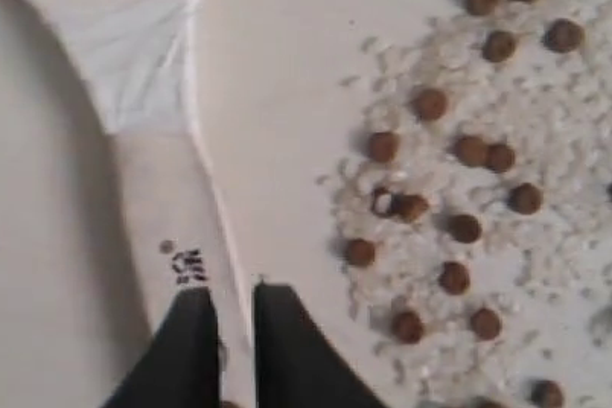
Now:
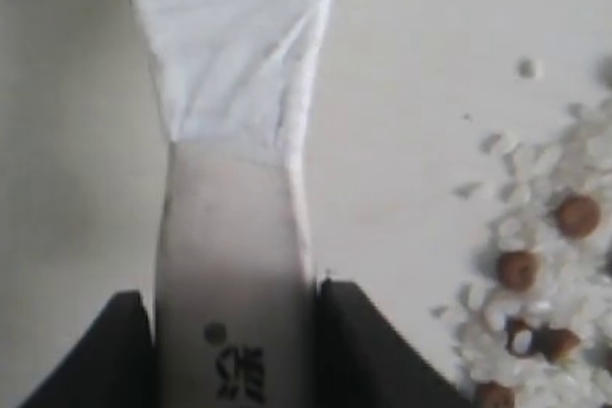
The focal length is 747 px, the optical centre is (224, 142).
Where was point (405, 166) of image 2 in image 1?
[302, 58]
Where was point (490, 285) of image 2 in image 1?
[363, 160]
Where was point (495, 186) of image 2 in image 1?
[370, 79]
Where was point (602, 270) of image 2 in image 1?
[447, 150]
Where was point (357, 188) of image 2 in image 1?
[263, 74]
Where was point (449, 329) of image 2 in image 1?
[329, 194]
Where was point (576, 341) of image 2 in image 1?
[426, 207]
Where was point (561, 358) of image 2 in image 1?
[413, 220]
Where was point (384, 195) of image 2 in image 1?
[284, 81]
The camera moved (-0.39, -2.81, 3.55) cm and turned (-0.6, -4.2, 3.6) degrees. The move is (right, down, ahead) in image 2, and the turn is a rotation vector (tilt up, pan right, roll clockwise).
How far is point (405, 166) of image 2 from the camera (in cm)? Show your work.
Same point in image 1: (302, 58)
Lens distortion: small
Corrected for the turn = (302, 58) rotated by (0.6, 4.2, -3.6) degrees = (352, 43)
Parallax in y = 43 - 166 = -123 px
Pixels from centre = 43 - 142 = -99 px
Depth = (focal length * move down - pixels from centre * move ahead) / parallax = (747 * (-2.81) - (-99) * 3.55) / (-123) = (-2099.07 - (-351.45)) / (-123) = -1747.62 / (-123) = 14.2 cm
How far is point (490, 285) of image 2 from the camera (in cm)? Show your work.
Same point in image 1: (363, 160)
Lens distortion: small
Corrected for the turn = (363, 160) rotated by (0.6, 4.2, -3.6) degrees = (421, 142)
Parallax in y = 142 - 285 = -143 px
Pixels from centre = 142 - 142 = 0 px
Depth = (focal length * move down - pixels from centre * move ahead) / parallax = (747 * (-2.81) - 0 * 3.55) / (-143) = (-2099.07 - 0) / (-143) = -2099.07 / (-143) = 14.7 cm
